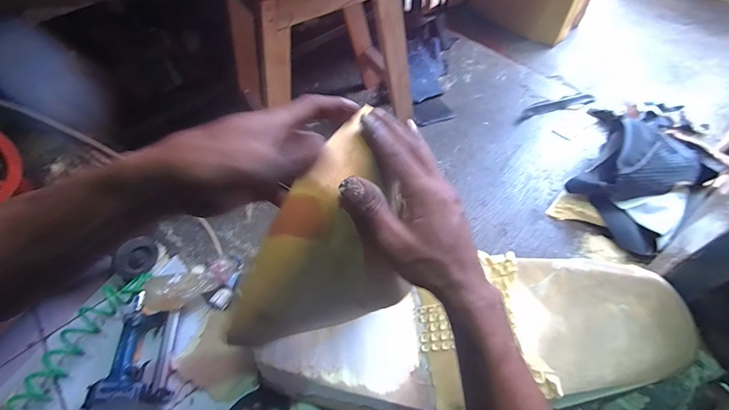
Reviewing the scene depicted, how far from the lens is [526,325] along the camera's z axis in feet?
1.728

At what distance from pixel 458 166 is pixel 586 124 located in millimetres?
405

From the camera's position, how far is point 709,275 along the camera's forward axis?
19.09 inches

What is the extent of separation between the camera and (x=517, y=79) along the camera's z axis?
3.648 feet

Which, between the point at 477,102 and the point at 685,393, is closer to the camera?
the point at 685,393

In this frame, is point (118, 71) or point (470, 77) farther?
point (470, 77)

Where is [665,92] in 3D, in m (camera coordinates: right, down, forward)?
(1.078, -0.401, 1.224)

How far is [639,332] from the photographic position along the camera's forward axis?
498 mm

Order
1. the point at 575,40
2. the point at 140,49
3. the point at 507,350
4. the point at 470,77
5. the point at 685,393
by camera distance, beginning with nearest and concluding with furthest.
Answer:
the point at 507,350
the point at 685,393
the point at 140,49
the point at 470,77
the point at 575,40

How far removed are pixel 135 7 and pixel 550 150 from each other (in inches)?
45.51

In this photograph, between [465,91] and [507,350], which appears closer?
[507,350]

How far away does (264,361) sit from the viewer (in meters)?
0.550

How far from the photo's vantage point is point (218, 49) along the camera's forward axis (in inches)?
45.37

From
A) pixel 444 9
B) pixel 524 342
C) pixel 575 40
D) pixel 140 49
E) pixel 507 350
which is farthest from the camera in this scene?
pixel 444 9

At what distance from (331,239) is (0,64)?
0.980 m

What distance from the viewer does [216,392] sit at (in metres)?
0.623

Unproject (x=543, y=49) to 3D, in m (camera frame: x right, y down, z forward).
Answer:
(0.744, -0.647, 1.421)

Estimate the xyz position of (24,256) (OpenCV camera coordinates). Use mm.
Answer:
(-241, 36, 242)

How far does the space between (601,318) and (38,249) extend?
67.5 centimetres

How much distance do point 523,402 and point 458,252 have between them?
111mm

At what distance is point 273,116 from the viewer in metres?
0.254

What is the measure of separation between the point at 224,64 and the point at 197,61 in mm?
94

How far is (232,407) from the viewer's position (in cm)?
60.3
